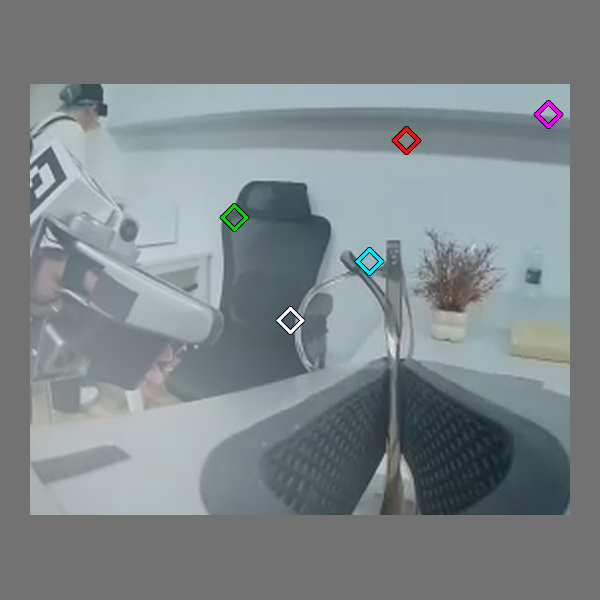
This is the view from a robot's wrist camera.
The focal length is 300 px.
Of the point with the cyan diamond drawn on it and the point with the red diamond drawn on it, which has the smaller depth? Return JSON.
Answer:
{"value": "point with the red diamond drawn on it"}
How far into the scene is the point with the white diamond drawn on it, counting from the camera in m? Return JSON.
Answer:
{"value_m": 1.44}
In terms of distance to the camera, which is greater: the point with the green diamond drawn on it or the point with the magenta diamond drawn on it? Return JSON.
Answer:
{"value": "point with the green diamond drawn on it"}
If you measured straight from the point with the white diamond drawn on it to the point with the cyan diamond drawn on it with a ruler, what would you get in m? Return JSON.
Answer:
{"value_m": 0.45}
